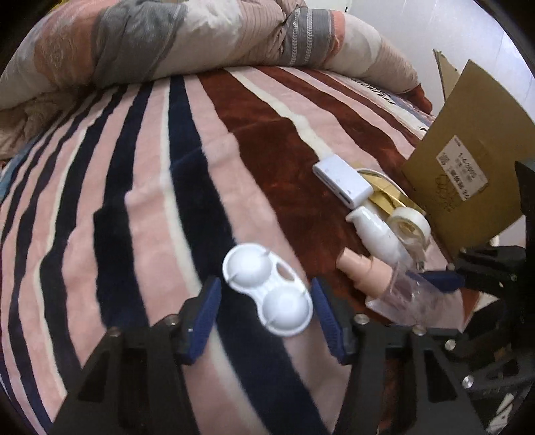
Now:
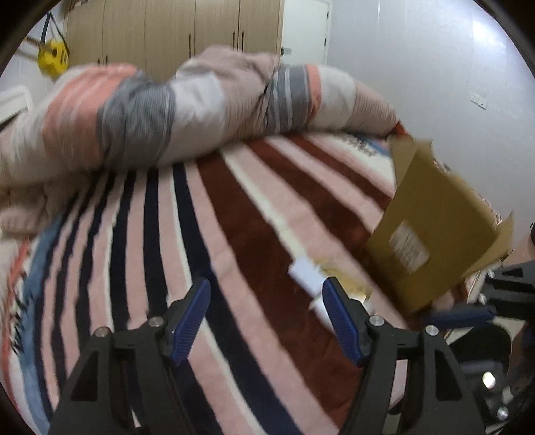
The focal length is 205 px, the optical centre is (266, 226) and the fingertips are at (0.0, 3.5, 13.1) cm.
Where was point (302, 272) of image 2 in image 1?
[334, 172]
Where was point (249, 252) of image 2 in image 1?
[258, 141]
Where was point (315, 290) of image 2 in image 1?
[354, 199]
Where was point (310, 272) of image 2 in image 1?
[345, 174]
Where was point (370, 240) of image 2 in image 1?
[406, 164]
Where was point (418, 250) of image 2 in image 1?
[473, 172]
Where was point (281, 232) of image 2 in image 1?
[301, 130]
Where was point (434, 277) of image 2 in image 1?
[494, 205]
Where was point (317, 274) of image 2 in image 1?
[355, 177]
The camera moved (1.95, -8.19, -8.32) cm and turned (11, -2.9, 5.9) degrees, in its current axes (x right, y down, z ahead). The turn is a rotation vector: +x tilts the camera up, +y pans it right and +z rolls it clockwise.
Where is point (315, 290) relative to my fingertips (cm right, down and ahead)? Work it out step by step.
Match in image 1: (354, 199)
Lens distortion: too large to triangulate
Depth ≈ 23.9 cm
Right of the camera ≈ 6.1 cm
Down from the camera ≈ 8.0 cm
From the fingertips = (right, down, depth) - fingertips = (6.1, 8.0, 23.9) - (0.0, 3.5, 13.1) = (6.1, 4.5, 10.8) cm
Between the fingers? no
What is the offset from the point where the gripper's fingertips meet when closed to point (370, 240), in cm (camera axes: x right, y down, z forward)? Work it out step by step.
Match in image 1: (406, 164)
Lens distortion: too large to triangulate
Depth ≈ 28.3 cm
Right of the camera ≈ 15.8 cm
Down from the camera ≈ 2.2 cm
From the fingertips = (right, down, depth) - fingertips = (15.8, 2.2, 28.3) - (0.0, 3.5, 13.1) = (15.8, -1.3, 15.2) cm
Between the fingers? no
